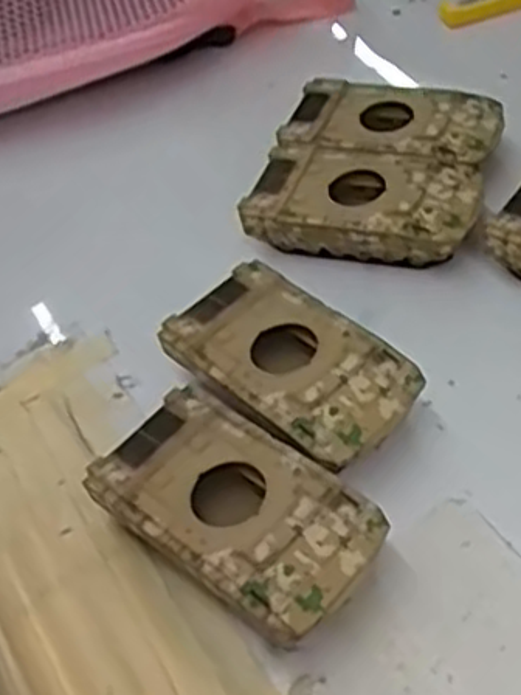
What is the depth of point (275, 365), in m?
0.340
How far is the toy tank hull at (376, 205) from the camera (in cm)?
41.0
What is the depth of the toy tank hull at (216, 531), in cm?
31.3
